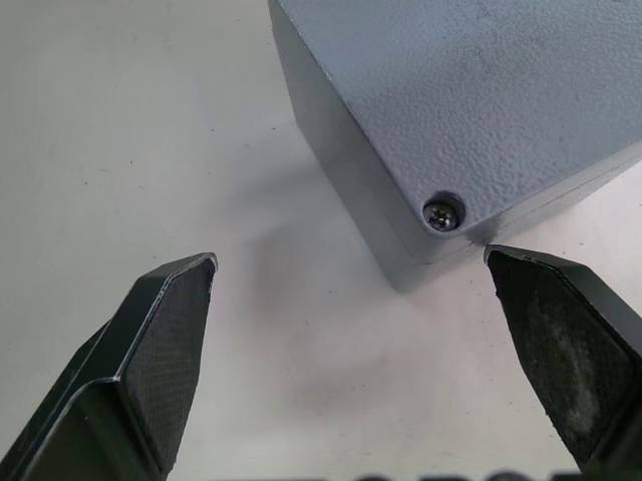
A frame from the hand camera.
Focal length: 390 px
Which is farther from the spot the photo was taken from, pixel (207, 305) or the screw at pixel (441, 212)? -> pixel (207, 305)
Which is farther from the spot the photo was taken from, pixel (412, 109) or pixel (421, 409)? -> pixel (421, 409)
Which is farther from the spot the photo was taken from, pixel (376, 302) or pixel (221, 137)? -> pixel (221, 137)
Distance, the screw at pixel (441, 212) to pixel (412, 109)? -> roughly 23mm
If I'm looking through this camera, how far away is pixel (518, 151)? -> roughly 78mm
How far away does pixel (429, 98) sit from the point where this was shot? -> roughly 81mm
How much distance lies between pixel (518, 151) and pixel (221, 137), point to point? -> roughly 107mm
